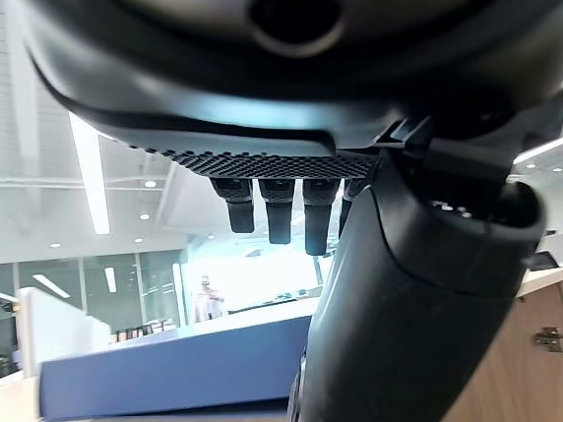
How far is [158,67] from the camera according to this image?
0.05 m

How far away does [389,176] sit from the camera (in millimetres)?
60

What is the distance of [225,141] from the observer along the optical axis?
0.234 feet

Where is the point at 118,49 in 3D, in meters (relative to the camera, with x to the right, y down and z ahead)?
(-0.025, -0.025, 0.049)

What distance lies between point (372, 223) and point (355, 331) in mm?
24

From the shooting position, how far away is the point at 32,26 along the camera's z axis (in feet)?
0.16

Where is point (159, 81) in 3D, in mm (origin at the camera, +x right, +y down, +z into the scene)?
(-20, -21, 52)

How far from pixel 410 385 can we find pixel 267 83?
0.220 feet

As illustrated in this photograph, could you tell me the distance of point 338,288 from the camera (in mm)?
69

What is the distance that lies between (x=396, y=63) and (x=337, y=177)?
0.200 ft

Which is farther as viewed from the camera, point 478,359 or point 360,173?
point 360,173

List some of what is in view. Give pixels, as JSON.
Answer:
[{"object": "folder", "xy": [170, 371]}]

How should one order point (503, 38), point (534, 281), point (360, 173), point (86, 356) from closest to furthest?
point (503, 38)
point (360, 173)
point (86, 356)
point (534, 281)

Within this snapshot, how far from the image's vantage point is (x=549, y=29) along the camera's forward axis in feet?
0.14

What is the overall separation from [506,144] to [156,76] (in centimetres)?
6.1

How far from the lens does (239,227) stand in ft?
0.56

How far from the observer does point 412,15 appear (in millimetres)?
44

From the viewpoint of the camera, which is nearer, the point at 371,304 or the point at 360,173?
the point at 371,304
